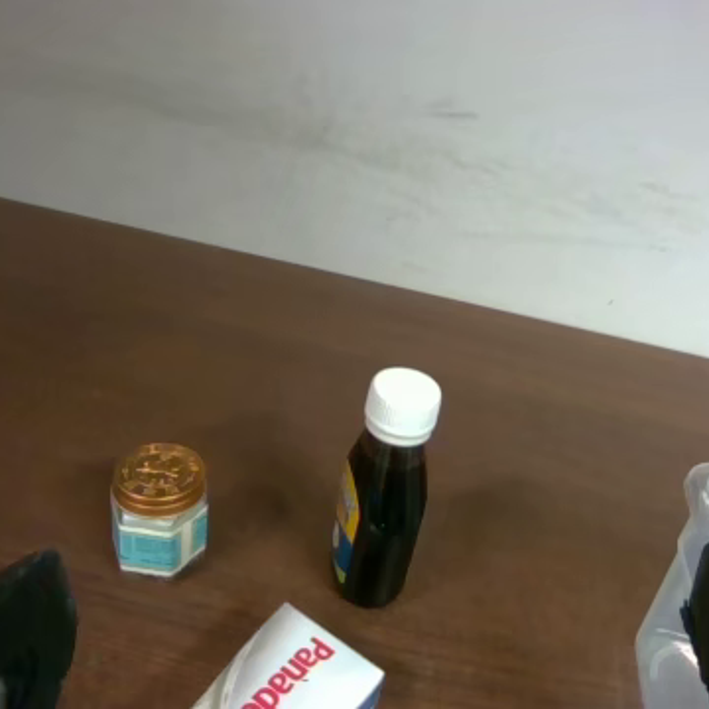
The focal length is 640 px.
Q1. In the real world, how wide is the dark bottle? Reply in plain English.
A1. I'd estimate 37 mm.

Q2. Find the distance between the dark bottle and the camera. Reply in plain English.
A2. Close to 267 mm.

